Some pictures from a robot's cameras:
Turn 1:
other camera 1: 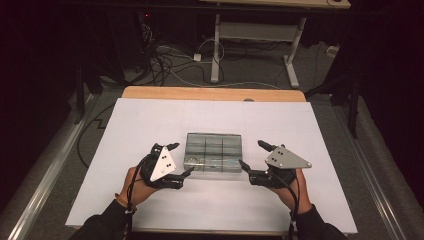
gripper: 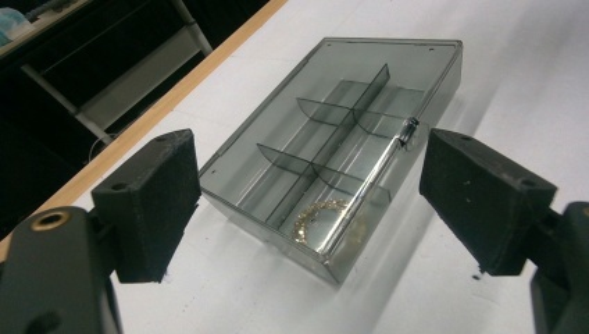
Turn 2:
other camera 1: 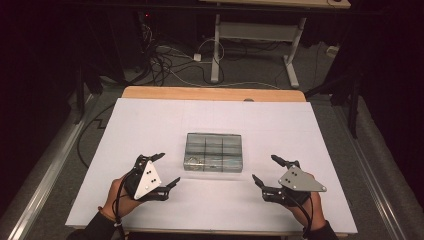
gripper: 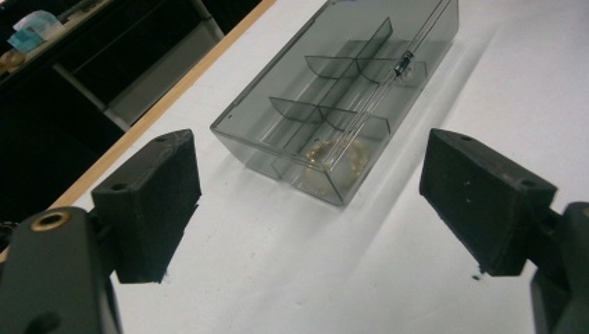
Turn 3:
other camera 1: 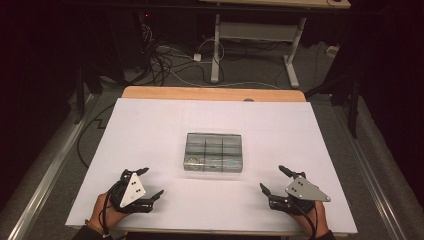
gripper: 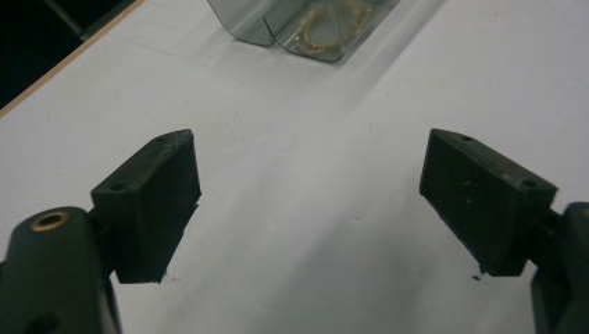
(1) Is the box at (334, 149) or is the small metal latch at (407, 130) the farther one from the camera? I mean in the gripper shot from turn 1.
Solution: The box.
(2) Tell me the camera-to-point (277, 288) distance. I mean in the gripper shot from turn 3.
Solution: Approximately 121 millimeters.
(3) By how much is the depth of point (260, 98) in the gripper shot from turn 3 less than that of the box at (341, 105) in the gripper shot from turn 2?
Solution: 66 millimeters.
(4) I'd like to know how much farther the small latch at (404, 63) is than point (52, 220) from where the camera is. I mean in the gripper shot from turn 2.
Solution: Approximately 126 millimeters.
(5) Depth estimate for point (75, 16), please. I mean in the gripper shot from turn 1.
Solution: Approximately 868 millimeters.
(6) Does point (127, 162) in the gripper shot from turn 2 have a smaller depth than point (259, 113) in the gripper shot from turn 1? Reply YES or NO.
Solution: YES.
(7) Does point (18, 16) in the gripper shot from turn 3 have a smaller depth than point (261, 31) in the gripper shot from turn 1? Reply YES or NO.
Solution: NO.
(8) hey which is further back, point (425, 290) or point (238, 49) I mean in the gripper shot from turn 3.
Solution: Point (238, 49).
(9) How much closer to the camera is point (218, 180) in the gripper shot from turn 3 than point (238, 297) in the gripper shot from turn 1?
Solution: 37 millimeters.
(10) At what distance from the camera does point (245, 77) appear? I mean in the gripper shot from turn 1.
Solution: Approximately 393 millimeters.
